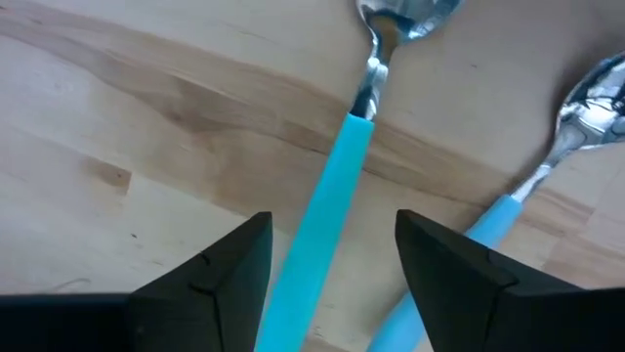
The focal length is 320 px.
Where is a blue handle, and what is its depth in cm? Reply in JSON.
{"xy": [289, 313], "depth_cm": 12.8}
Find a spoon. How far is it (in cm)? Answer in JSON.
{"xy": [591, 115], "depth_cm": 11.0}
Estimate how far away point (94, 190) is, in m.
0.136
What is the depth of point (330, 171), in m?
0.117
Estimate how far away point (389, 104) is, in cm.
11.9
